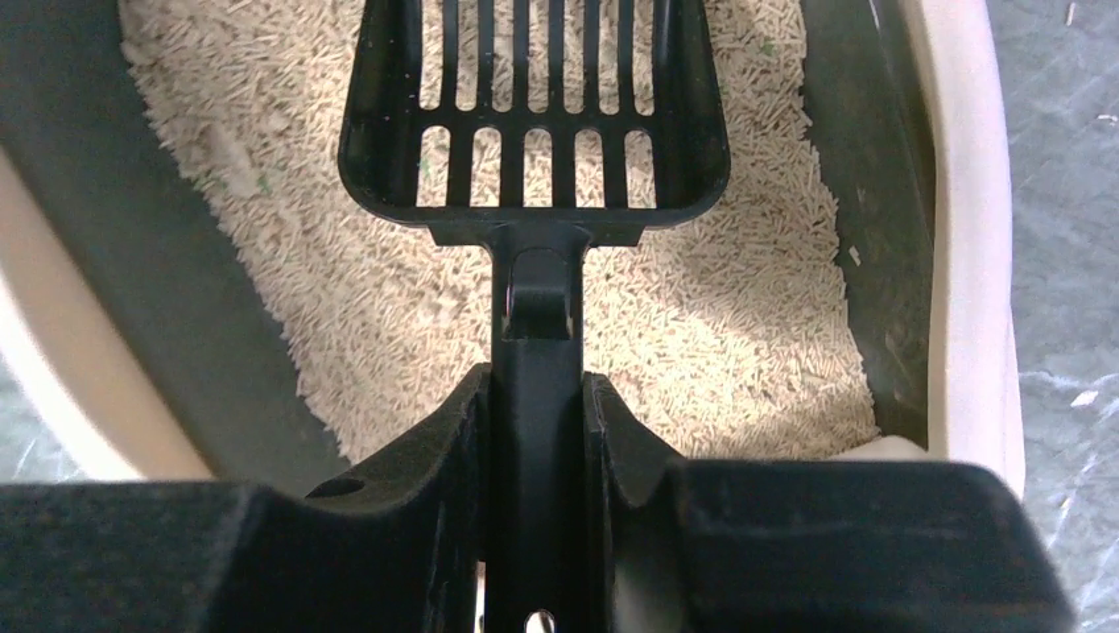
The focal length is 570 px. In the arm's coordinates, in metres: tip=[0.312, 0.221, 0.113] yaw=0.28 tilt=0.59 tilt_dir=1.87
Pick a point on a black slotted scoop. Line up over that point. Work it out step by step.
Black slotted scoop: pixel (541, 540)
Spot straight below the gripper: (547, 385)
Error right in the picture ~ 0.001 m
Error up in the picture ~ -0.016 m
Picture right, in the arm's axes = (cos(yaw), sin(yaw)) = (cos(0.28), sin(0.28)) = (0.961, 0.276)
Picture up, in the arm's axes = (-sin(yaw), cos(yaw)) = (-0.276, 0.961)
Move = error right * picture right + error up * picture up = 0.001 * (0.961, 0.276) + (-0.016) * (-0.276, 0.961) = (0.005, -0.015) m
Goal = tip + move = (0.312, 0.221) + (0.005, -0.015) = (0.317, 0.206) m
Length of the move = sqrt(0.005**2 + (-0.015)**2) = 0.016 m
Lined up already (within 0.02 m)? 0.016 < 0.02, so yes
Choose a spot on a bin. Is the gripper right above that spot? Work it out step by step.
Bin: pixel (145, 350)
Spot straight below the gripper: (547, 385)
Error right in the picture ~ -0.135 m
Error up in the picture ~ -0.004 m
Picture right, in the arm's axes = (cos(yaw), sin(yaw)) = (cos(0.28), sin(0.28)) = (0.961, 0.276)
Picture up, in the arm's axes = (-sin(yaw), cos(yaw)) = (-0.276, 0.961)
Move = error right * picture right + error up * picture up = -0.135 * (0.961, 0.276) + (-0.004) * (-0.276, 0.961) = (-0.129, -0.041) m
Goal = tip + move = (0.312, 0.221) + (-0.129, -0.041) = (0.183, 0.180) m
Length of the move = sqrt((-0.129)**2 + (-0.041)**2) = 0.135 m
Lined up (within 0.02 m)? 0.135 >= 0.02, so no
